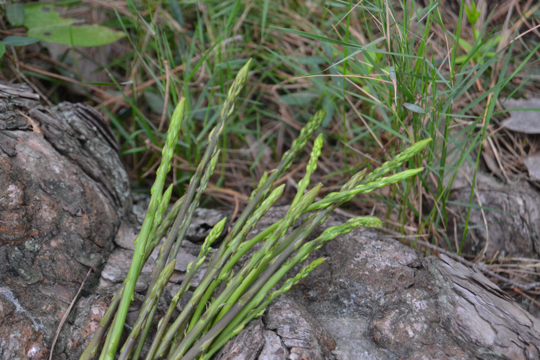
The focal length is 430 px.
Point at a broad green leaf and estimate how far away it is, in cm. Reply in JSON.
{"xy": [63, 27], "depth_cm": 40.5}
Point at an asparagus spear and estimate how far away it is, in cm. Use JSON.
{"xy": [203, 164], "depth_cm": 27.9}
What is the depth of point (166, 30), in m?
0.460
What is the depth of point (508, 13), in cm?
45.3
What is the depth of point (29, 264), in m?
0.277
